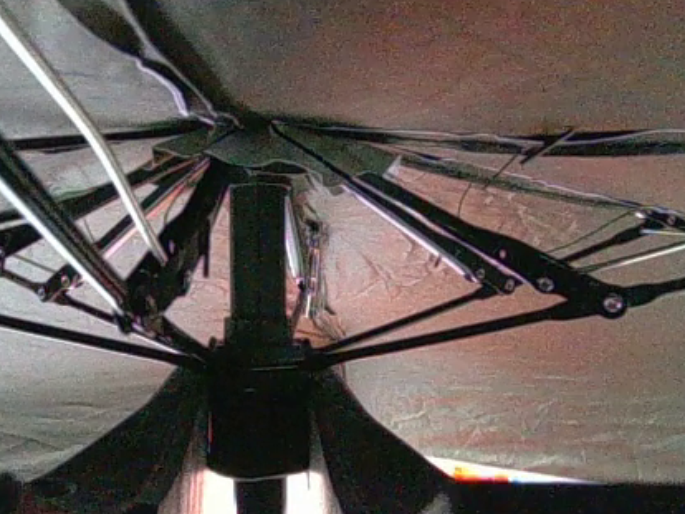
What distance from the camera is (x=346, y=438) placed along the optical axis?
8.9cm

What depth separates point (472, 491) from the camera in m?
0.034

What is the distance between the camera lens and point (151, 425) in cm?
9.2

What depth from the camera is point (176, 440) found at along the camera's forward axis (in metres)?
0.086

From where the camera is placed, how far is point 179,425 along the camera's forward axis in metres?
0.092

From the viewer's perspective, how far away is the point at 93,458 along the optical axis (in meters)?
0.075

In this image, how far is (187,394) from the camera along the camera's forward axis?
0.105 meters

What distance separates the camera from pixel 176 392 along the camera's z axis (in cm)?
10.6

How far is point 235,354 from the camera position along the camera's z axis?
0.411 ft

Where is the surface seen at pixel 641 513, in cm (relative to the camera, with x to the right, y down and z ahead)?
(1.5, 1.3, 3.4)
